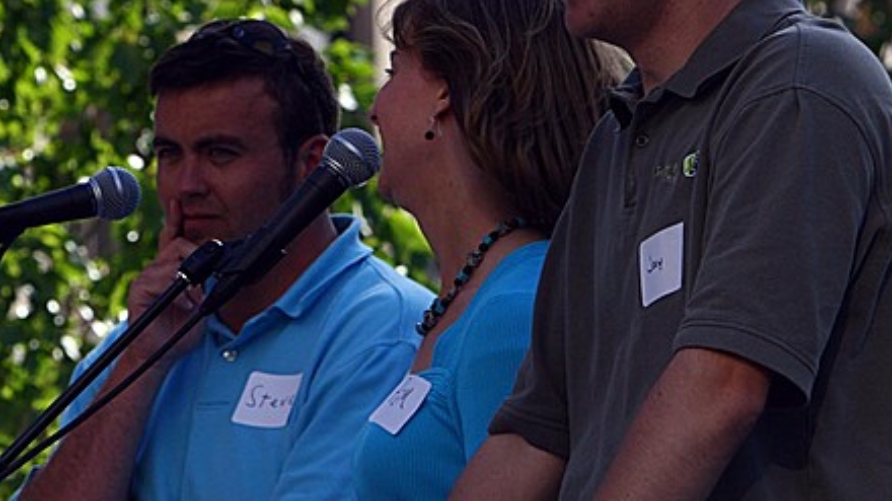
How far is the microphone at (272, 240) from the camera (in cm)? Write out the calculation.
Opposite edges: (374, 137), (204, 307)
Physical size parallel to the image plane ≈ 37.0 cm
Apparent size = √((374 − 204)² + (307 − 137)²) = 240 px
Focal length ≈ 6140 px
Distance from the camera = focal length × physical size ÷ apparent size = 6140 × 37.0 ÷ 240 = 946.6 cm
